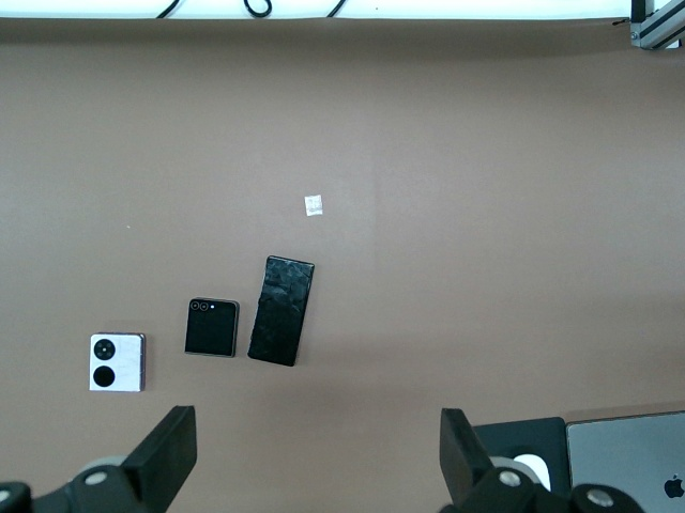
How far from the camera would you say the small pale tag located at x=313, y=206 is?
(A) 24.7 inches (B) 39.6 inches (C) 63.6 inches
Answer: A
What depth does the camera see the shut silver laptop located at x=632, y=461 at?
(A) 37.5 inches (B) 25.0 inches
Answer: B
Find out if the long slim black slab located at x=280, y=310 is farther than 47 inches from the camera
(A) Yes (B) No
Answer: B
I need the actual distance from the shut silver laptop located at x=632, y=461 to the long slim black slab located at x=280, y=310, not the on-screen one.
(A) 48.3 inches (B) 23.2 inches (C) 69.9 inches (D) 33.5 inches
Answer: B
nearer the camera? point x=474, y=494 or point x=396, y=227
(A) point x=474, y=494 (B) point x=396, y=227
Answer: A
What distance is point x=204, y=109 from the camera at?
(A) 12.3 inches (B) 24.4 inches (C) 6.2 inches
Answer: B
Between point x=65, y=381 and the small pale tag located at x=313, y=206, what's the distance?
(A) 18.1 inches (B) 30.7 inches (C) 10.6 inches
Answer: A
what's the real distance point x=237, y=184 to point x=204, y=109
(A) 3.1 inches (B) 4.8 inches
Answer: B
